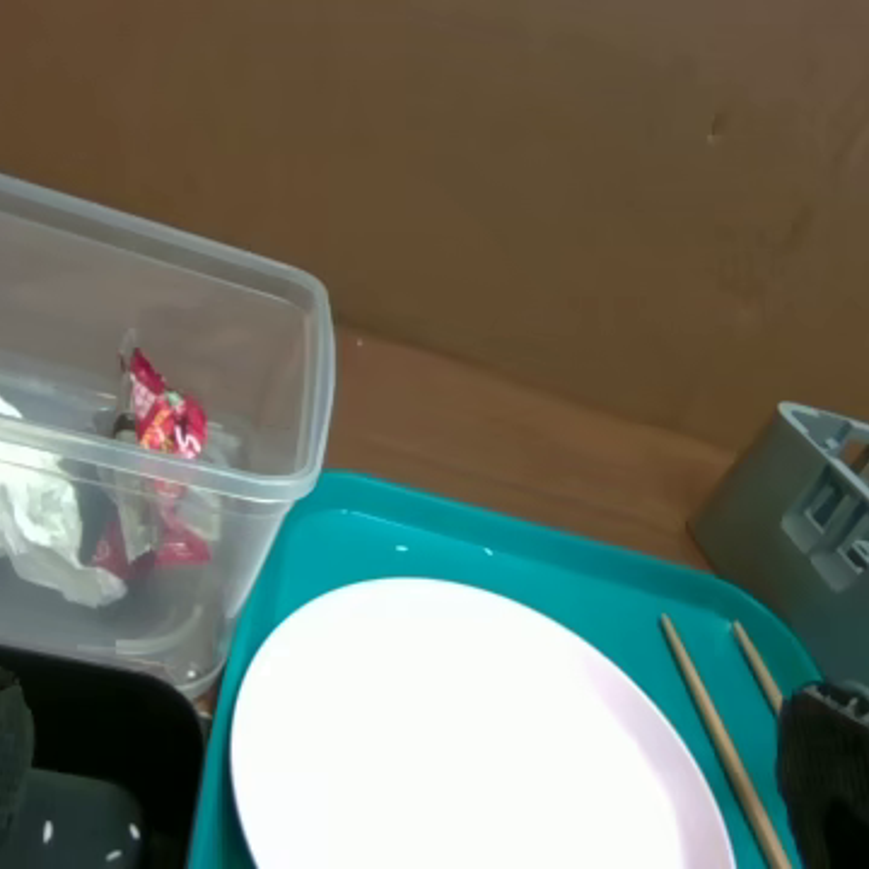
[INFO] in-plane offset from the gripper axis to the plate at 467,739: right: 0.02 m / down: 0.17 m
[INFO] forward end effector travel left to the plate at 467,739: 0.15 m
